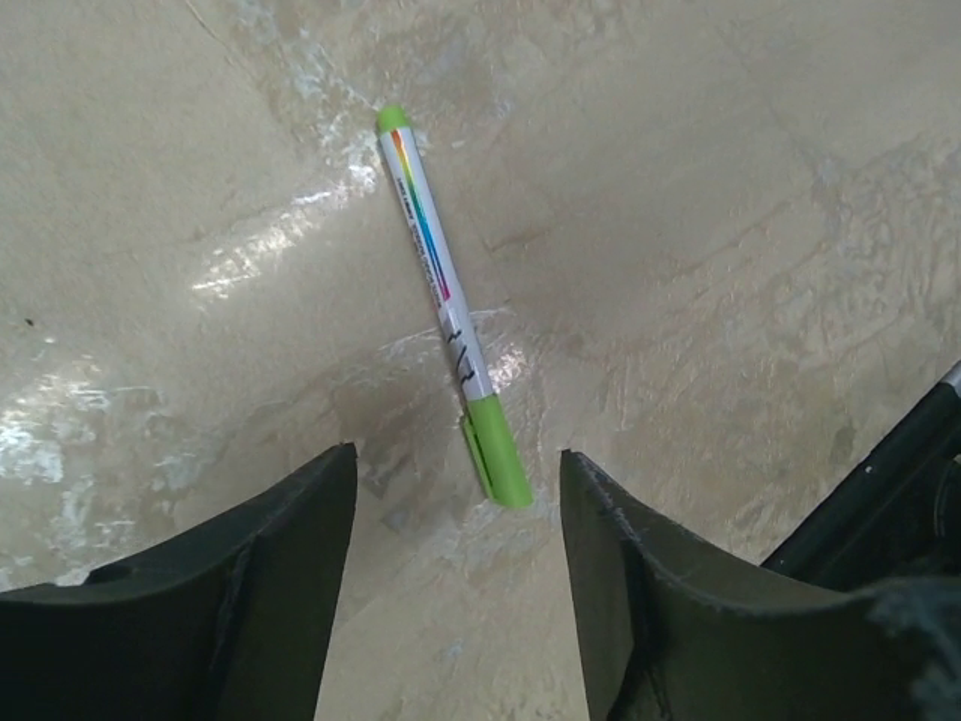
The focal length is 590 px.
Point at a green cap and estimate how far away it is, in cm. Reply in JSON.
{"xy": [488, 434], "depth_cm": 20.3}
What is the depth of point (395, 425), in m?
0.203
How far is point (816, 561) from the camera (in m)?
0.254
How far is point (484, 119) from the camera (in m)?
0.205
